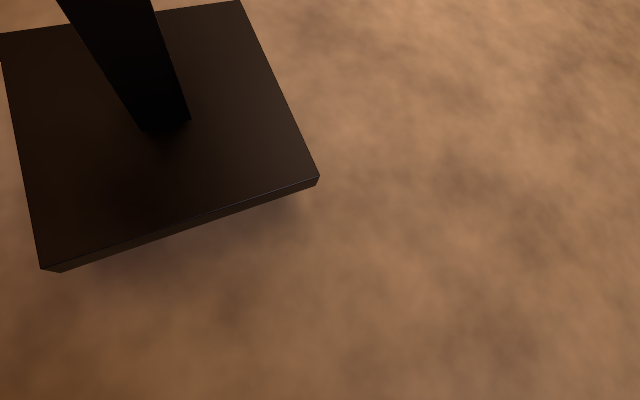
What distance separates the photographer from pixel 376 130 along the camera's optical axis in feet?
2.075

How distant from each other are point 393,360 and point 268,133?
40.2cm

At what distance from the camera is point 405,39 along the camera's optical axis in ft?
2.407

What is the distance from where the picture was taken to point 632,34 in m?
0.906

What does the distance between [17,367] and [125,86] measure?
0.389 m

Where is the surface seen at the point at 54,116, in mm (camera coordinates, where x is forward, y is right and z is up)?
(423, -359, 113)

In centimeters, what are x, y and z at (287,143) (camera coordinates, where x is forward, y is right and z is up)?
(47.3, -4.9, 8.5)

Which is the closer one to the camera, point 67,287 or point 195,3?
point 67,287

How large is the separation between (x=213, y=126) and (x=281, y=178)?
12.7 cm

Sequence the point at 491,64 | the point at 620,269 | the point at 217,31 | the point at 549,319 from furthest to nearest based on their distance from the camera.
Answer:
the point at 491,64, the point at 620,269, the point at 549,319, the point at 217,31

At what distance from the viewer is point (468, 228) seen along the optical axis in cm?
59.5

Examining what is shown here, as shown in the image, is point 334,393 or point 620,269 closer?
point 334,393

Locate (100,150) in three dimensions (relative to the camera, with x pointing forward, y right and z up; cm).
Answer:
(41.9, -29.4, 6.6)

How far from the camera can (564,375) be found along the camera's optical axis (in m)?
0.533

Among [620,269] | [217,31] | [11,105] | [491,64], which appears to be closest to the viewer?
[11,105]

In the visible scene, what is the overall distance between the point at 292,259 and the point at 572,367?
517mm

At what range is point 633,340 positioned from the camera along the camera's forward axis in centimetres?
57.8

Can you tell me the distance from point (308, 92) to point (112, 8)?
394 millimetres

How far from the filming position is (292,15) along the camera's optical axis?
0.696m

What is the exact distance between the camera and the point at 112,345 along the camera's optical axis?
1.419ft

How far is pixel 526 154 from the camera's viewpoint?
68.2 cm

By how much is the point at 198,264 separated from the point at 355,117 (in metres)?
0.401
